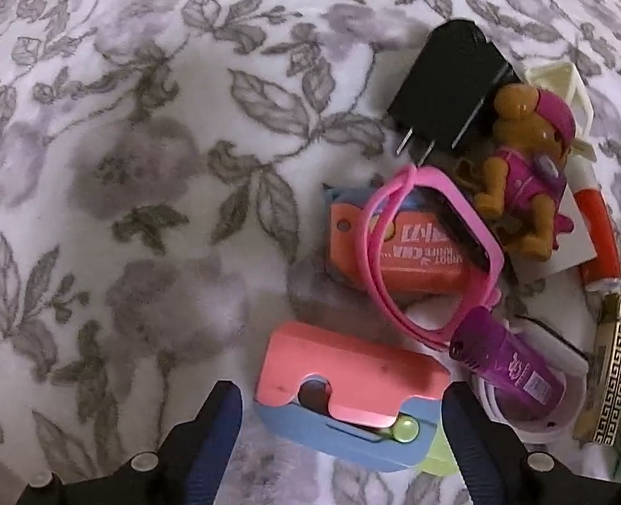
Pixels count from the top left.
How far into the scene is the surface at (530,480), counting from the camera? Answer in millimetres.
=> Maybe 60 millimetres.
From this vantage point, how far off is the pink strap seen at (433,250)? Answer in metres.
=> The depth is 0.139 metres.
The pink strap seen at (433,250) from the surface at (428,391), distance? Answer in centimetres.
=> About 5.3 centimetres, straight-line.
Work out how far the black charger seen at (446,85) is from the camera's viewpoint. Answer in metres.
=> Depth: 0.148 metres.
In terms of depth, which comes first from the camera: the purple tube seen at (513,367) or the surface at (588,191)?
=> The purple tube seen at (513,367) is nearer the lens.
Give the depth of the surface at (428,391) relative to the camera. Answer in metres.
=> Its depth is about 0.120 metres.
